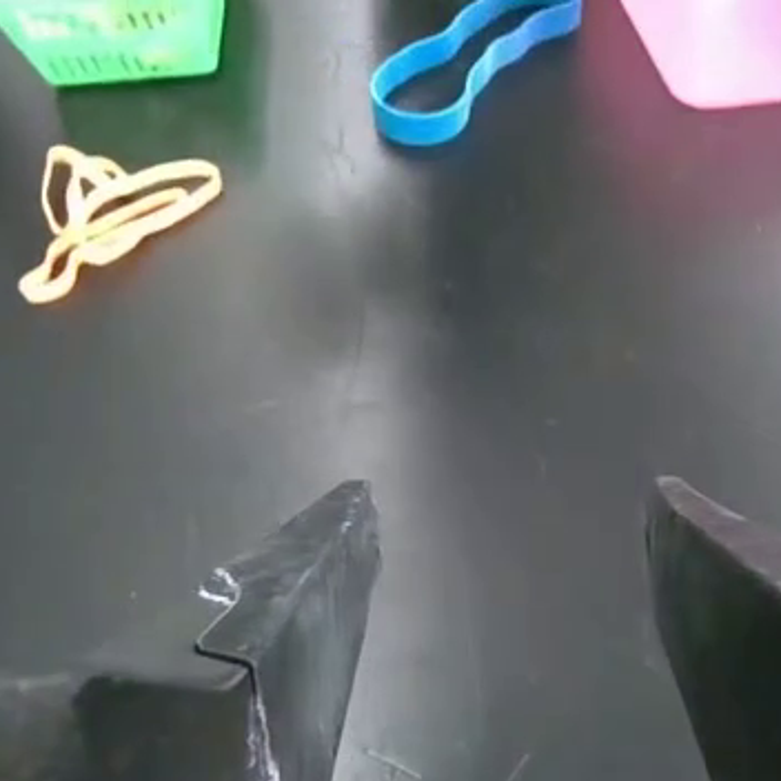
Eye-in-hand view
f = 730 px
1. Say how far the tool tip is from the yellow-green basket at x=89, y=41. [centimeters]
36.9 cm.
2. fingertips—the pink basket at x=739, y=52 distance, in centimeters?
30.9 cm.
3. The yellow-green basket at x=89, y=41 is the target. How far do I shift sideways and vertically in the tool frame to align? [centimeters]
Left: 19.2 cm, up: 9.5 cm.
